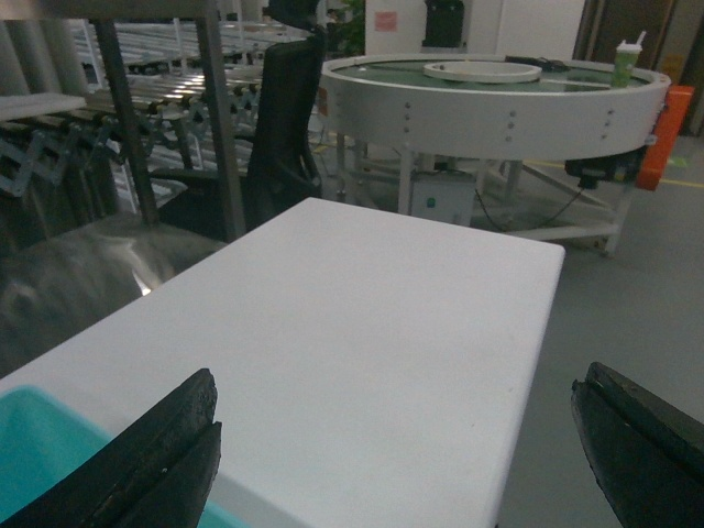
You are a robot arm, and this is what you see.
lateral correction for the light turquoise plastic box at (39, 450): Left.
the light turquoise plastic box at (39, 450) camera range: 32.0 cm.
